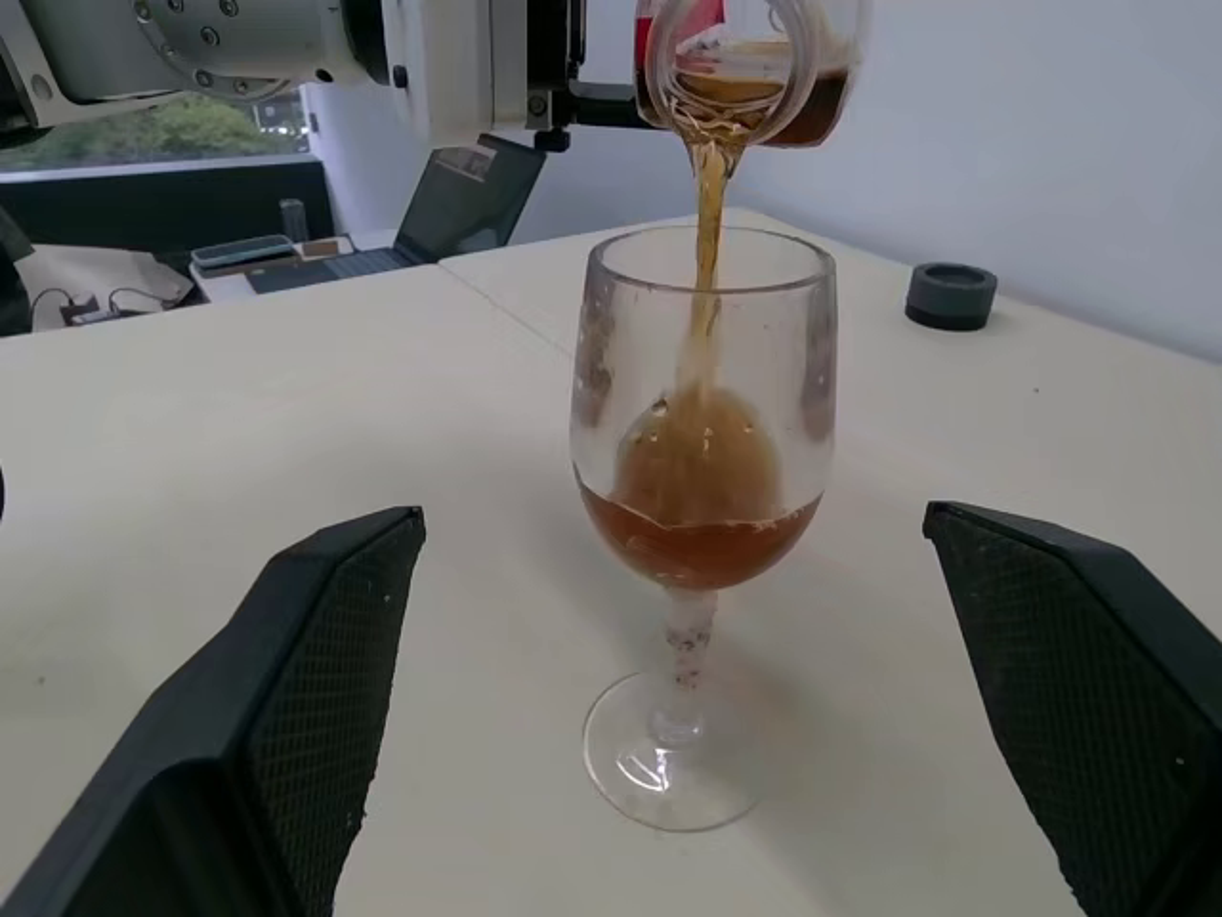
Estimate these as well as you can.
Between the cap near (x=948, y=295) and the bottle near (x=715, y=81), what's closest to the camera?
the bottle
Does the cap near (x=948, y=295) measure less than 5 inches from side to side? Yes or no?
yes
